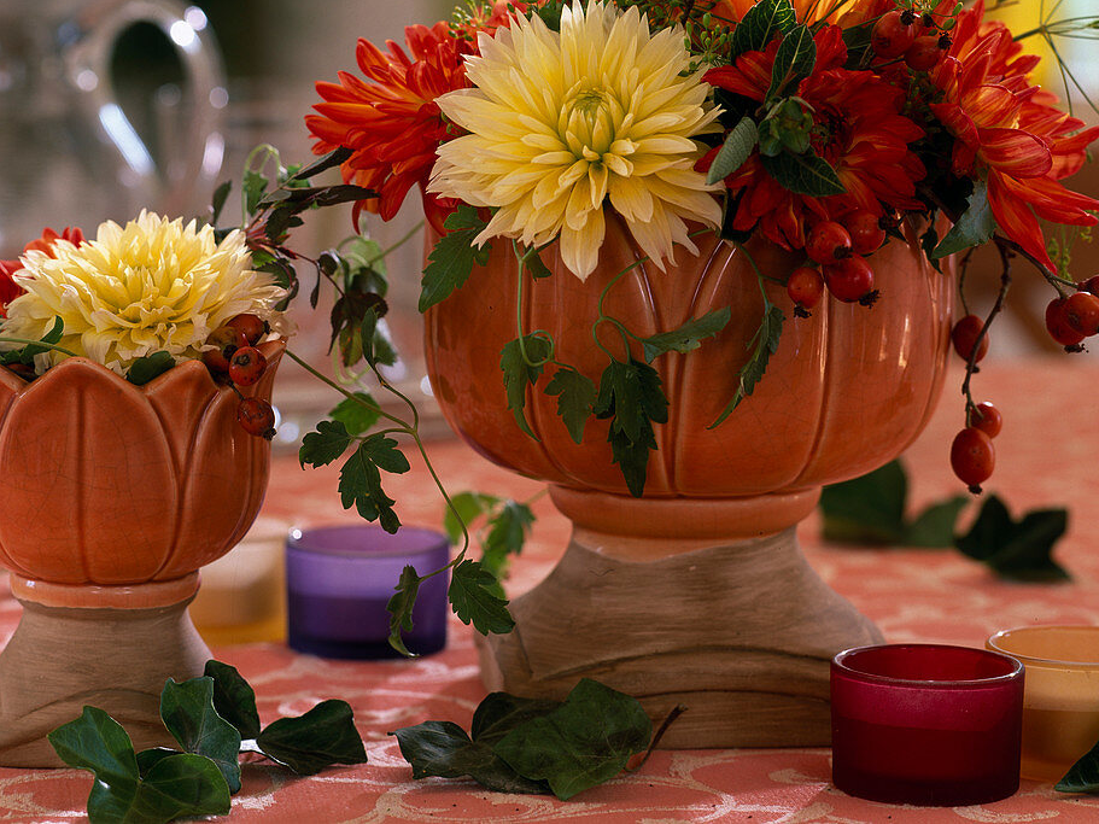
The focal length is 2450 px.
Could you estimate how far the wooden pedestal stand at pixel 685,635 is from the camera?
81.0 cm.
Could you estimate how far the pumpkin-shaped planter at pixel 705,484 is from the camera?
78.8 cm.
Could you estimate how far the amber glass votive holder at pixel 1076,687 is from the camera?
75.6 cm.
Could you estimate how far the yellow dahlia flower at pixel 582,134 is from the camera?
74.0 cm.
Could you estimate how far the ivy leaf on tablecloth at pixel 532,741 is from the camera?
75.0 cm.
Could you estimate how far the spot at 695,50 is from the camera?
76.7 cm.
